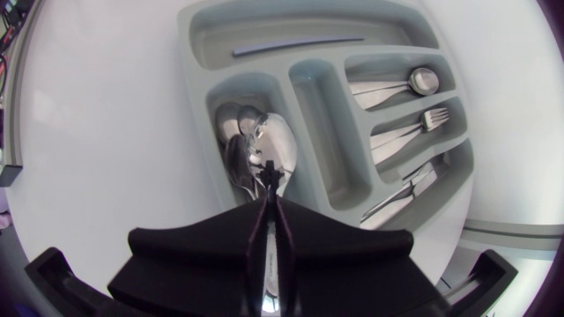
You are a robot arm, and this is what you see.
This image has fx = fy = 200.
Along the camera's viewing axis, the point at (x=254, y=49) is 0.180 m out.
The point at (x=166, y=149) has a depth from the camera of 0.156 m.
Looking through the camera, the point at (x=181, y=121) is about 0.162 m away.
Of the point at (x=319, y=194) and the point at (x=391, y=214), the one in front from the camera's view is the point at (x=319, y=194).
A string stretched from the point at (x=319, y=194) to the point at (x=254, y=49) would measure 0.146 m.
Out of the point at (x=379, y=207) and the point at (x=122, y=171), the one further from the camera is the point at (x=379, y=207).
